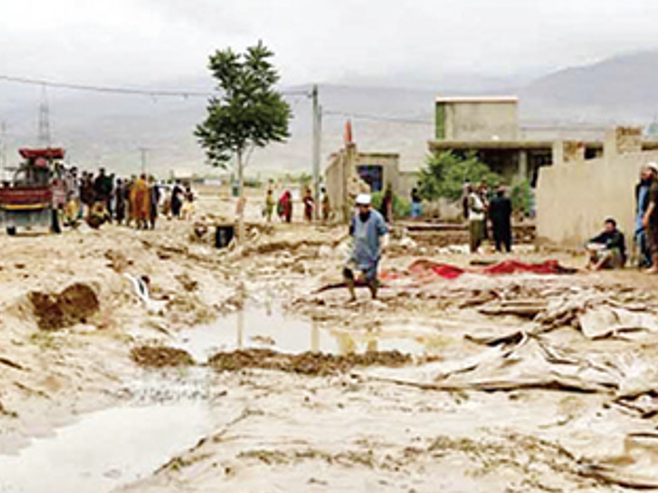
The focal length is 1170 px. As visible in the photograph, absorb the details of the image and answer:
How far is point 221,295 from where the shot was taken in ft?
63.2

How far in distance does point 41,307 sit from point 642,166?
12882 mm

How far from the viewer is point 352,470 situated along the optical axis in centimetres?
639

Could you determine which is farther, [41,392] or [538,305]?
[538,305]

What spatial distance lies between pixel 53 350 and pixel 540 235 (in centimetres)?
2059

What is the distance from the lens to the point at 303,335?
45.5 ft

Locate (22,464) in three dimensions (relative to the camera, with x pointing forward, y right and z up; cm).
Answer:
(677, -181, -129)

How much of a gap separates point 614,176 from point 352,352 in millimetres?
12726

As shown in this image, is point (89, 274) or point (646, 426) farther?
point (89, 274)

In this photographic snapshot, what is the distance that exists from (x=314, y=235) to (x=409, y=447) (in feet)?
88.5

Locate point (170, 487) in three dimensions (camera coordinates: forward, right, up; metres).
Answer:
(6.10, -0.84, -1.27)

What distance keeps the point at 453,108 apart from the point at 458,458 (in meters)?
51.4

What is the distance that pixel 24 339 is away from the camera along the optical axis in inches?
412

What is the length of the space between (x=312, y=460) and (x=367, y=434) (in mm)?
946

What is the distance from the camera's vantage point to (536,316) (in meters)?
14.4

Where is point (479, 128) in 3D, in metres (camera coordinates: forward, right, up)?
(56.79, 7.16, 5.65)

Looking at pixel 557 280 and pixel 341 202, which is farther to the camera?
pixel 341 202

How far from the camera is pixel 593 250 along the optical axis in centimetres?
2061

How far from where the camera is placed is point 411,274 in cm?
2022

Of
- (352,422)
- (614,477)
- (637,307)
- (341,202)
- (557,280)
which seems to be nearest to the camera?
(614,477)

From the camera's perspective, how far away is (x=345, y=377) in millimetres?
9933

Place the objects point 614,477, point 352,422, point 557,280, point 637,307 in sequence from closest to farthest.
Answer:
1. point 614,477
2. point 352,422
3. point 637,307
4. point 557,280

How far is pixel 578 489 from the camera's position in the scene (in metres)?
6.19
